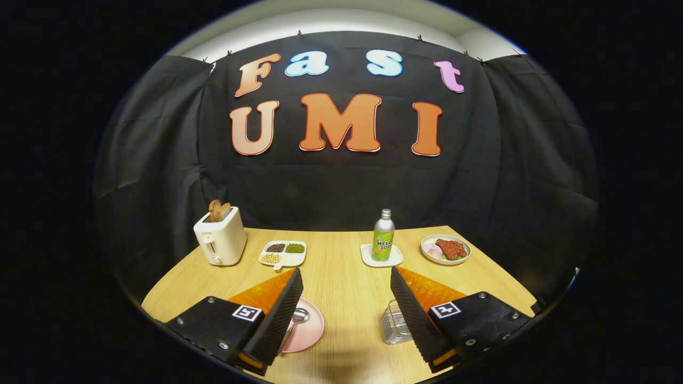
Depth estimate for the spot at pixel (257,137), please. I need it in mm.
717 millimetres
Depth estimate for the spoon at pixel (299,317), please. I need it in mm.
290 millimetres
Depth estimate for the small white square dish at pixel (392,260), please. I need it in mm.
522 millimetres
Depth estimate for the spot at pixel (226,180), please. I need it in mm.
803 millimetres
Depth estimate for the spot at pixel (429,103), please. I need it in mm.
633 millimetres
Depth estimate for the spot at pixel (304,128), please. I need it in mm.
700 millimetres
